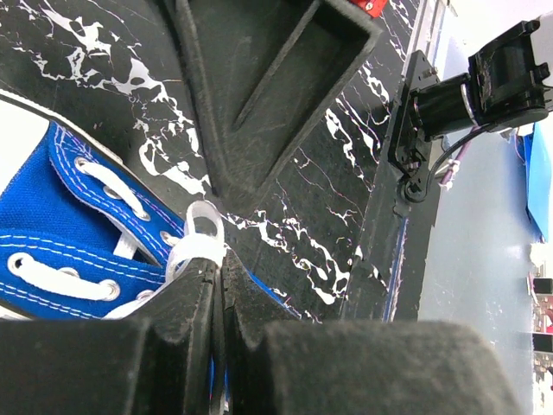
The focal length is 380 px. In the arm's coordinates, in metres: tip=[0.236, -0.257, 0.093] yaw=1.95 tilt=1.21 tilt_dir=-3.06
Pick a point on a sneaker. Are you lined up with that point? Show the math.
Sneaker: pixel (12, 215)
Going straight down, the gripper lands at: (131, 268)
Gap right in the image: about -0.069 m
Gap up in the image: about 0.013 m
Image right, in the arm's axes = (cos(yaw), sin(yaw)) = (cos(1.95), sin(1.95)) = (-0.370, 0.929)
Image up, in the arm's axes = (-sin(yaw), cos(yaw)) = (-0.929, -0.370)
Move = gap right * image right + gap up * image up = -0.069 * (-0.370, 0.929) + 0.013 * (-0.929, -0.370) = (0.013, -0.069) m
Target = tip + move = (0.236, -0.257) + (0.013, -0.069) = (0.249, -0.326) m
Distance to move = sqrt(0.013^2 + (-0.069)^2) = 0.070 m
Lined up (within 0.02 m)? 0.070 >= 0.02, so no
